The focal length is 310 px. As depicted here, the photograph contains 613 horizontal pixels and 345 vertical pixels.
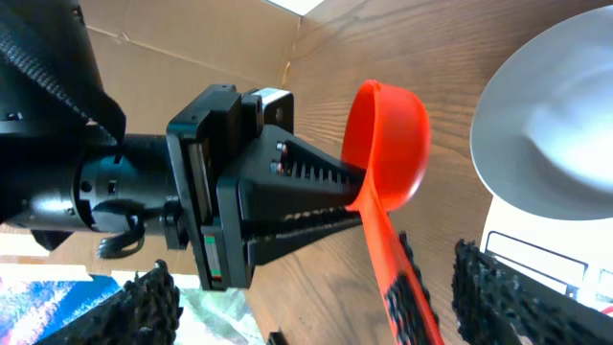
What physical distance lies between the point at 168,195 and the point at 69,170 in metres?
0.05

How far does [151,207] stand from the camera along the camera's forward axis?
0.15 meters

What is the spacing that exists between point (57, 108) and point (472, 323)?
0.588 feet

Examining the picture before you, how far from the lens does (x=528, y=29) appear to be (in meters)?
0.29

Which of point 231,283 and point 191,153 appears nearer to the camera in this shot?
point 191,153

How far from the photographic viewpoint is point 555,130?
21.4 cm

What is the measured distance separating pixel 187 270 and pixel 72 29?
2.910 ft

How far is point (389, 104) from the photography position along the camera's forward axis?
0.13 m

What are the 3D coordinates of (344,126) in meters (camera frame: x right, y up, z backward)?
(0.072, 0.078, -0.551)

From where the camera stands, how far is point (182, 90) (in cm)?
81.1

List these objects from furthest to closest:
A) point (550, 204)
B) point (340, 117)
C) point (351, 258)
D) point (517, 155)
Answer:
point (340, 117), point (351, 258), point (517, 155), point (550, 204)

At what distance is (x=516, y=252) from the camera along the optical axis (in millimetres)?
239

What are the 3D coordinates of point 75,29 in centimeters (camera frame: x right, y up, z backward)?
(-10.0, 6.2, -13.4)

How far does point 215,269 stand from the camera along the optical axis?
159 millimetres

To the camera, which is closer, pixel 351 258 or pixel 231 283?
pixel 231 283

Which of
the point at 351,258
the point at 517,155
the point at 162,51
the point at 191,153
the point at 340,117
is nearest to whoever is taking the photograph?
the point at 191,153

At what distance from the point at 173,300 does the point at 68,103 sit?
4.23 inches

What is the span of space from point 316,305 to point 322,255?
81 millimetres

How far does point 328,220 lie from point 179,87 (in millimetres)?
770

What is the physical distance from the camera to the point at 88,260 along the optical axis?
2.693 feet

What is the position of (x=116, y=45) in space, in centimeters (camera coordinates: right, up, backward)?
(-45.1, 30.3, -74.2)

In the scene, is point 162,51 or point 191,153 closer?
point 191,153

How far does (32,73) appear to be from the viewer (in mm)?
126
